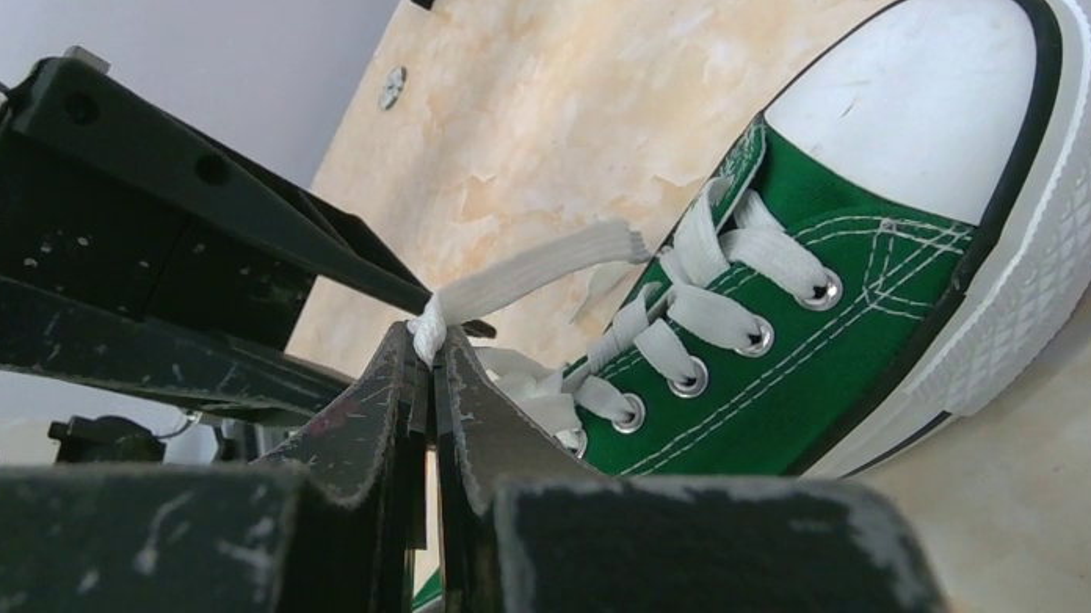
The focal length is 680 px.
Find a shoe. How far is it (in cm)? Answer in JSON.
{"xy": [866, 276], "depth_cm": 14.2}
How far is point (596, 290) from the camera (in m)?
0.28
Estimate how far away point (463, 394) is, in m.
0.10
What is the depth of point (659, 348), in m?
0.16
